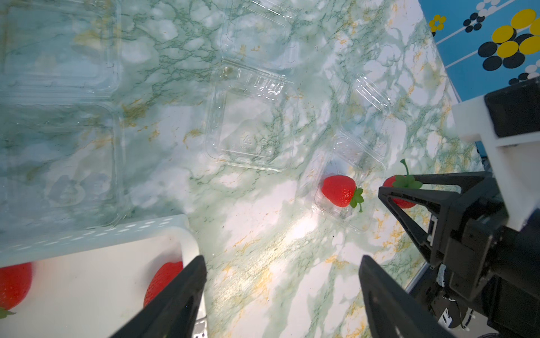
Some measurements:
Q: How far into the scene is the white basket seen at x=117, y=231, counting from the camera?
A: Roughly 18.6 cm
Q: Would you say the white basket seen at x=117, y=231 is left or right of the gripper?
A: Left
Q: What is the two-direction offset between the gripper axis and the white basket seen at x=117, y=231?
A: Left: 15.9 cm / down: 5.5 cm
